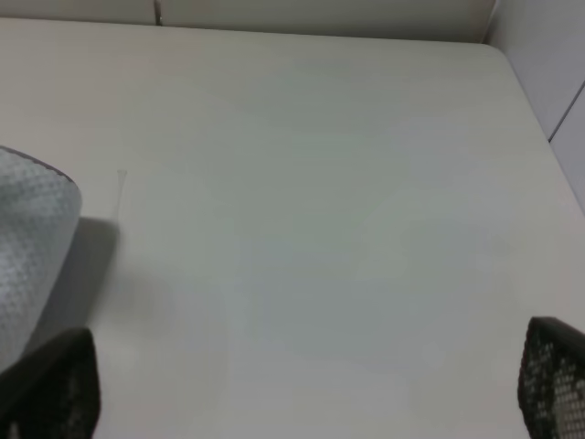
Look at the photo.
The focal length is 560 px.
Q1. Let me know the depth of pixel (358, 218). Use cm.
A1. 50.0 cm.

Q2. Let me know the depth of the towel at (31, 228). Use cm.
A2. 38.0 cm.

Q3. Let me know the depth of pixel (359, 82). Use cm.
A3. 63.3 cm.

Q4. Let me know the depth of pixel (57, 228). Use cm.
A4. 39.3 cm.

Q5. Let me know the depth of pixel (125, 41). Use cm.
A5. 63.6 cm.

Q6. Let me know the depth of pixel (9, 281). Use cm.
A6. 35.7 cm.

